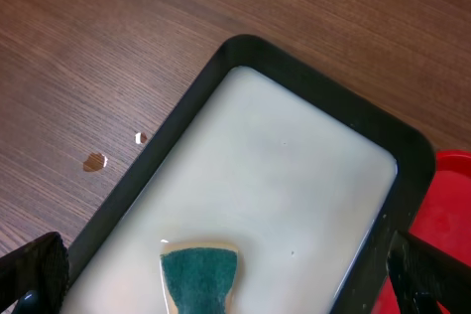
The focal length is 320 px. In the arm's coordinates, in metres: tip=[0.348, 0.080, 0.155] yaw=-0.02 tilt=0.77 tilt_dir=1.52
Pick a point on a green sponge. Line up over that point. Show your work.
Green sponge: at (200, 276)
Going straight down, the gripper lands at: (219, 243)
Error right in the picture ~ -0.014 m
Error up in the picture ~ -0.023 m
Picture right, in the arm's axes = (cos(yaw), sin(yaw)) = (cos(-0.02), sin(-0.02)) = (1.000, -0.020)
Picture up, in the arm's axes = (-sin(yaw), cos(yaw)) = (0.020, 1.000)
Move = error right * picture right + error up * picture up = -0.014 * (1.000, -0.020) + (-0.023) * (0.020, 1.000) = (-0.014, -0.023) m
Target = tip + move = (0.348, 0.080) + (-0.014, -0.023) = (0.334, 0.057) m
Distance to move = sqrt((-0.014)**2 + (-0.023)**2) = 0.027 m
Lined up already (within 0.02 m)? 0.027 >= 0.02, so no
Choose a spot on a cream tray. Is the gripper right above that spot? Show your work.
Cream tray: at (307, 71)
Going straight down, the gripper lands at: (219, 243)
Error right in the picture ~ 0.067 m
Error up in the picture ~ 0.130 m
Picture right, in the arm's axes = (cos(yaw), sin(yaw)) = (cos(-0.02), sin(-0.02)) = (1.000, -0.020)
Picture up, in the arm's axes = (-sin(yaw), cos(yaw)) = (0.020, 1.000)
Move = error right * picture right + error up * picture up = 0.067 * (1.000, -0.020) + 0.130 * (0.020, 1.000) = (0.070, 0.129) m
Target = tip + move = (0.348, 0.080) + (0.070, 0.129) = (0.418, 0.209) m
Distance to move = sqrt(0.070**2 + 0.129**2) = 0.147 m
Lined up (within 0.02 m)? 0.147 >= 0.02, so no
